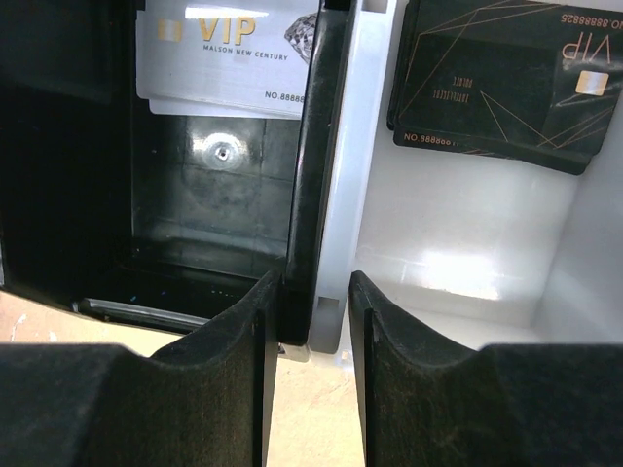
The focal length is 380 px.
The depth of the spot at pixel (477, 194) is 0.183 meters.
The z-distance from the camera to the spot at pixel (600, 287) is 0.175 meters.
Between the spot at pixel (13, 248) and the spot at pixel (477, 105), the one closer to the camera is the spot at pixel (13, 248).
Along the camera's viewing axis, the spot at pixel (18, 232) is 0.138 meters out.
